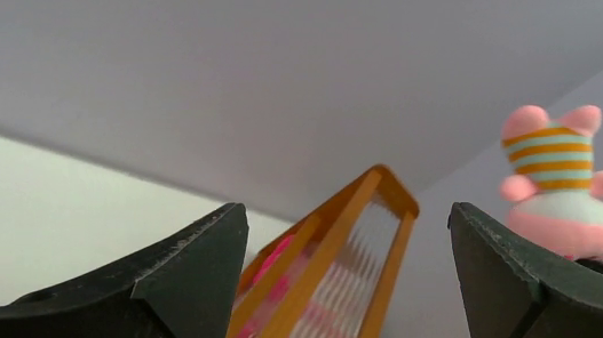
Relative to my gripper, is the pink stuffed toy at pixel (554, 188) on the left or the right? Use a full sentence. Relative to my fingers, the pink stuffed toy at pixel (554, 188) is on my right.
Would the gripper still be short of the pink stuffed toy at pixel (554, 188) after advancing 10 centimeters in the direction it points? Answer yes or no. Yes
